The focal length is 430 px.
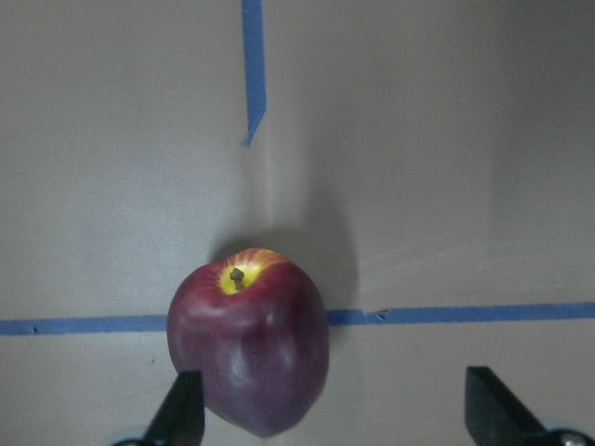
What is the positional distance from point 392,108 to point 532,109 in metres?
0.071

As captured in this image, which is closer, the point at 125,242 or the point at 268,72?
the point at 268,72

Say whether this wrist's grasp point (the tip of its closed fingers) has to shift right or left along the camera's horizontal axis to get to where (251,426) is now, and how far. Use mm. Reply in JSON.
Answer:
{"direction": "left", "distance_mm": 33}

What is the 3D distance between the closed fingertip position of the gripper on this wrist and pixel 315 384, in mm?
38

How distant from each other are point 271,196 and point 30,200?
13.1cm

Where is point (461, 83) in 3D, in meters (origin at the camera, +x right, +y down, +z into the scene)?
(0.081, -0.070, 0.216)

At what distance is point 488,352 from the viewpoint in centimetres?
25.2

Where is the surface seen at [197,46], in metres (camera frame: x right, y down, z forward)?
(-0.050, -0.087, 0.214)

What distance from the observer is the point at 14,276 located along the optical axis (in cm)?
24.5

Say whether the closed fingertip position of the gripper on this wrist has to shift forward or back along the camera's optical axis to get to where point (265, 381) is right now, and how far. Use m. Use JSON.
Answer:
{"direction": "forward", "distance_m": 0.022}

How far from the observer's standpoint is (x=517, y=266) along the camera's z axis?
0.239m

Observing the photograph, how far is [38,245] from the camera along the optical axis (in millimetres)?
240

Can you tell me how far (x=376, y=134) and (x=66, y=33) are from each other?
0.163 metres

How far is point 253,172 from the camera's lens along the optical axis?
229mm

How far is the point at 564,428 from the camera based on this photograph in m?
0.263

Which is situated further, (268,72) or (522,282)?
(522,282)

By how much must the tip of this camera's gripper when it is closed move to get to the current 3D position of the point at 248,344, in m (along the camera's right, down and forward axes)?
(-0.033, -0.007, 0.020)

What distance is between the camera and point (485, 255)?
0.780 ft

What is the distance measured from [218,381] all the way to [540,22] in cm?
22.5

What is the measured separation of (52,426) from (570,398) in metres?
0.318

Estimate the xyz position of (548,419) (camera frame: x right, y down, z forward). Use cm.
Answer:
(15.2, 12.0, 26.2)

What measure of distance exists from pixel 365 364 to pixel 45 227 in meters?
0.197

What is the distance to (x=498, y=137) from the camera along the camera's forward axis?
223 mm

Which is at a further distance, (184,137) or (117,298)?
(117,298)

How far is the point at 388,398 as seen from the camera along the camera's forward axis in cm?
26.0
